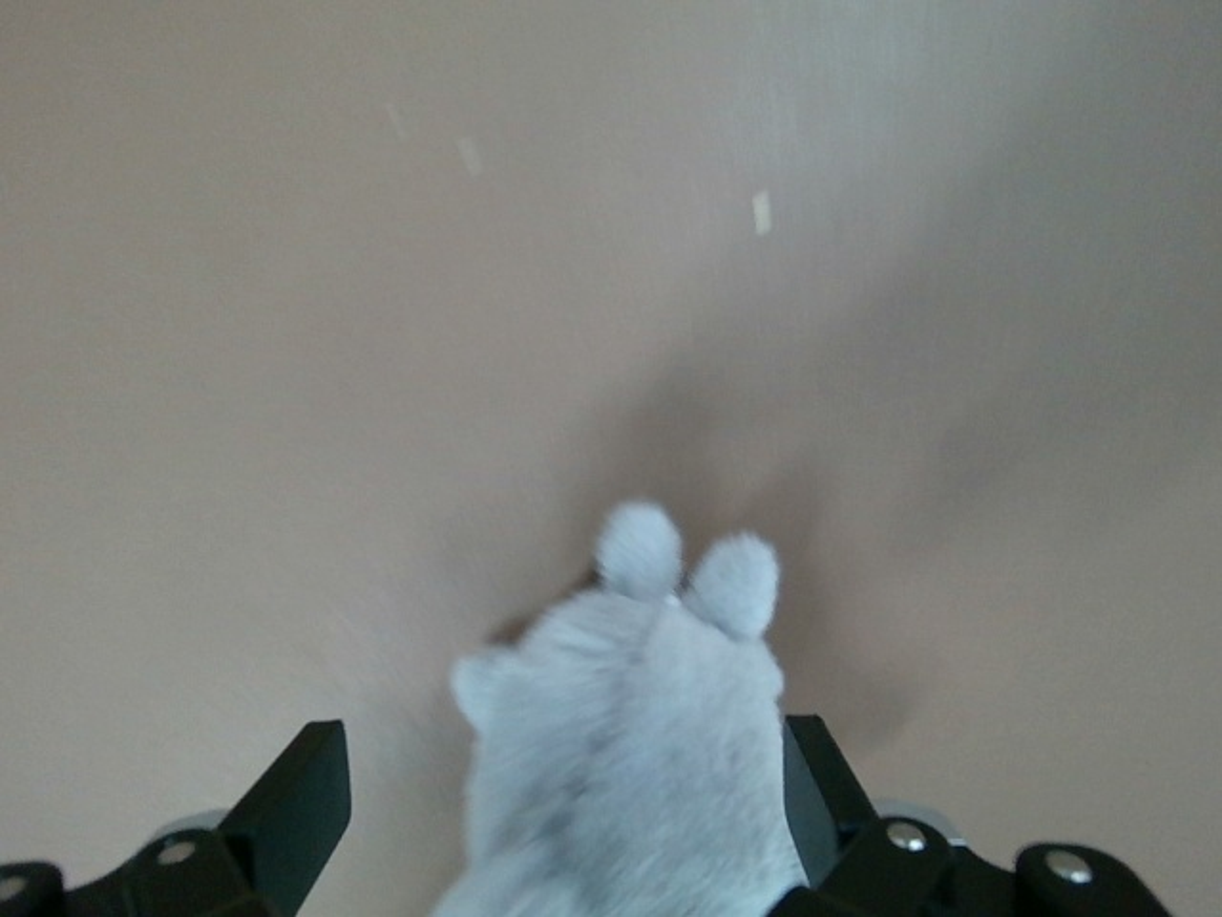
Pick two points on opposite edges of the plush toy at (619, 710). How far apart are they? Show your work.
Actual size ≈ 8.5 cm
Edge pixels: (463, 710), (778, 710)
Apparent size = 778 - 463 = 315 px
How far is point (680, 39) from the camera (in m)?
0.20
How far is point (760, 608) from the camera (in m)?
0.20
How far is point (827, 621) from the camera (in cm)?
21.7
